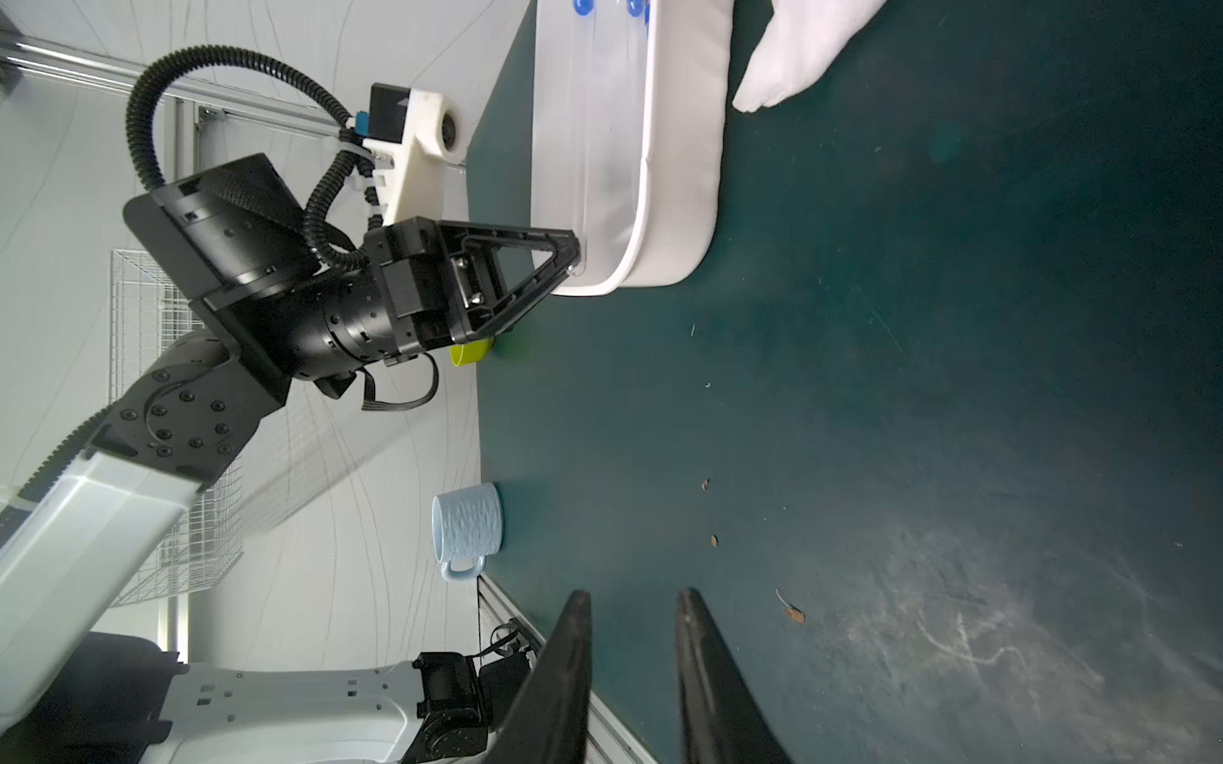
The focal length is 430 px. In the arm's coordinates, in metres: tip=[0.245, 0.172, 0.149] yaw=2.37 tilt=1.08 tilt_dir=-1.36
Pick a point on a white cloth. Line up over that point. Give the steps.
White cloth: pixel (809, 30)
Spot straight below the gripper: (927, 522)
Offset right in the picture ≈ -0.032 m
Offset up in the picture ≈ 0.202 m
Picture right, in the arm's axes = (cos(yaw), sin(yaw)) = (cos(2.37), sin(2.37)) = (-0.717, 0.697)
Picture up, in the arm's axes = (-sin(yaw), cos(yaw)) = (-0.697, -0.717)
Move = offset right * picture right + offset up * picture up = -0.032 * (-0.717, 0.697) + 0.202 * (-0.697, -0.717) = (-0.118, -0.167) m
New position = tip + move = (0.245, 0.172) + (-0.118, -0.167) = (0.127, 0.005) m
Length of the move = sqrt((-0.118)^2 + (-0.167)^2) = 0.204 m
Already lined up (within 0.02 m)? 0.204 >= 0.02, so no
